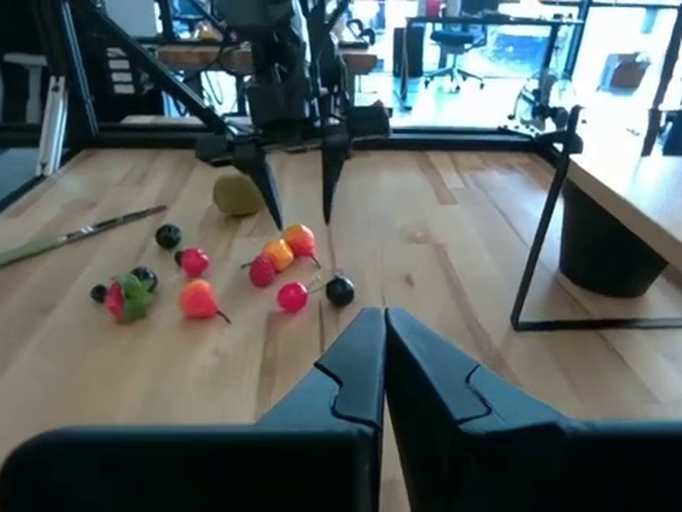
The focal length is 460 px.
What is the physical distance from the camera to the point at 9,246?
465 millimetres

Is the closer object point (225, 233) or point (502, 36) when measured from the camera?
point (225, 233)

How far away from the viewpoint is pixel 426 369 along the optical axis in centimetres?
7.3

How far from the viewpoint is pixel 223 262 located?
452 millimetres

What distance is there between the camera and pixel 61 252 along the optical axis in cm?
46.0

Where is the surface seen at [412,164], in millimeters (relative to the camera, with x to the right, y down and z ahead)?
(108, -137, 693)

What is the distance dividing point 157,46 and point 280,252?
1723 millimetres

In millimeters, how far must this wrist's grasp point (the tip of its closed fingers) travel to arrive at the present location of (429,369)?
36

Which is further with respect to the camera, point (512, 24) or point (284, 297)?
point (512, 24)

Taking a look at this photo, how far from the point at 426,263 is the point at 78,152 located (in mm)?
570

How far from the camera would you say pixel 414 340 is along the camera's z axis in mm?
85

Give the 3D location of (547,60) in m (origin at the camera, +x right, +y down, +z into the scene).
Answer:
(1.837, -1.736, 4.051)

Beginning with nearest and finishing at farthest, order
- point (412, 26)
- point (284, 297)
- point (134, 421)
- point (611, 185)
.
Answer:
point (611, 185), point (134, 421), point (284, 297), point (412, 26)

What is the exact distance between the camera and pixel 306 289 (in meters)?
0.388

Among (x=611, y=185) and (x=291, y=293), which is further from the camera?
(x=291, y=293)

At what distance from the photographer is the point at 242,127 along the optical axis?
736 mm

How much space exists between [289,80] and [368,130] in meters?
0.086

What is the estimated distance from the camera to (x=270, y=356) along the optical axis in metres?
0.344

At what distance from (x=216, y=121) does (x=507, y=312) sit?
53.8 cm

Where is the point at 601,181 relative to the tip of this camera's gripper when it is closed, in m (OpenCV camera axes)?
(0.140, -0.061, 0.156)

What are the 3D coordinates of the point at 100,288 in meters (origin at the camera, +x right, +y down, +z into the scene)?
(-0.204, 0.027, 0.394)

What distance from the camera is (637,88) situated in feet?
14.505

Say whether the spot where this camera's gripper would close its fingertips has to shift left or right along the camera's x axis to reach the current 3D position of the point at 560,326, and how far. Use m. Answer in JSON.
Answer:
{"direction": "right", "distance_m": 0.168}

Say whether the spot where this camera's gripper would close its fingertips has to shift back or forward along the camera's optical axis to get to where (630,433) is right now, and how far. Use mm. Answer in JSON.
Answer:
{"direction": "back", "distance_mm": 74}

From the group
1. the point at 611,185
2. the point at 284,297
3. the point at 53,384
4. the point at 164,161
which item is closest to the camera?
the point at 611,185

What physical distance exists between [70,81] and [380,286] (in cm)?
56.5

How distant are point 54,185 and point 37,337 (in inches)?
12.59
